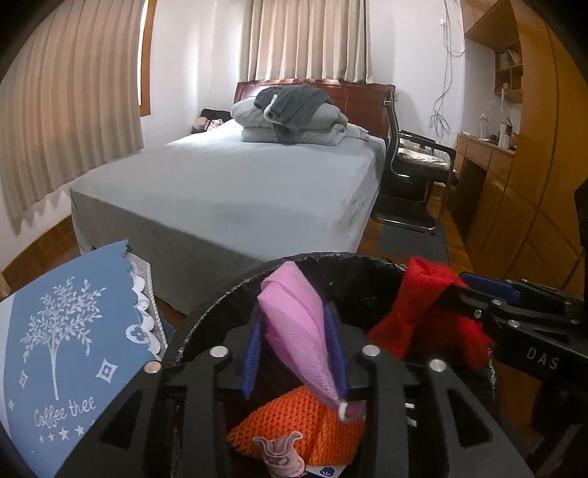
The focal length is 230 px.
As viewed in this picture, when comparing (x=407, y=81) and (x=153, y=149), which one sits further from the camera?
(x=407, y=81)

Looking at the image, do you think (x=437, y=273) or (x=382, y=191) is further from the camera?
(x=382, y=191)

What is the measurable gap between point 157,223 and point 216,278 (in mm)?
233

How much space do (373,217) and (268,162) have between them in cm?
87.9

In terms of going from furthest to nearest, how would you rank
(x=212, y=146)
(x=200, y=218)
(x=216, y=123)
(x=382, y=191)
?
(x=216, y=123) → (x=382, y=191) → (x=212, y=146) → (x=200, y=218)

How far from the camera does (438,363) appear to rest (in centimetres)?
6.1

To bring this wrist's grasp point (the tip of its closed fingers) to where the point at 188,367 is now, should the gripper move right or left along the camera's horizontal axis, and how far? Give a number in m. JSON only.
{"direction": "left", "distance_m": 0.039}

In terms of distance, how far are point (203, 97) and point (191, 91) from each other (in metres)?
0.213

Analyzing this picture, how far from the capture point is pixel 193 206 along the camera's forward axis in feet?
1.778

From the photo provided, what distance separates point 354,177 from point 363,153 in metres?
0.483

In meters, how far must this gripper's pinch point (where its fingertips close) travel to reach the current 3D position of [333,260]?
0.156

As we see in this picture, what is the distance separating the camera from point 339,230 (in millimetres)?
546

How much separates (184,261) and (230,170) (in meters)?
0.411

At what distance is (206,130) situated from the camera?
2169 millimetres

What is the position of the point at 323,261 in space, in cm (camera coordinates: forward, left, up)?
(27.6, -3.6, -1.4)

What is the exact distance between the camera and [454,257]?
3.751 ft

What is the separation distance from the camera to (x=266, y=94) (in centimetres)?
115.5

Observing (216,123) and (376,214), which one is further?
(216,123)

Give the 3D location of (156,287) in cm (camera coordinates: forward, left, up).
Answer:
(74.2, 52.8, -14.1)

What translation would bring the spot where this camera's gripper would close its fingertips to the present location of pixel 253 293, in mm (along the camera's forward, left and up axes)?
(114, 45, -12)

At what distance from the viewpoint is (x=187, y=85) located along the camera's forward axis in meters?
1.920

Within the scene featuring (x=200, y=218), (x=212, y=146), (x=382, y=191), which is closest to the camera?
(x=200, y=218)

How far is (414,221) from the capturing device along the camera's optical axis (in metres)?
1.427

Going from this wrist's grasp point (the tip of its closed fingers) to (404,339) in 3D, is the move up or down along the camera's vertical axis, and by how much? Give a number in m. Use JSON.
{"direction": "down", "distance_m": 0.030}

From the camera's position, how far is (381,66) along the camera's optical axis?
1.484 meters

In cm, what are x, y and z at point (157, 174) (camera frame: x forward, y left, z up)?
(79.5, 58.3, 32.5)

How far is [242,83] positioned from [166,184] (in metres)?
2.157
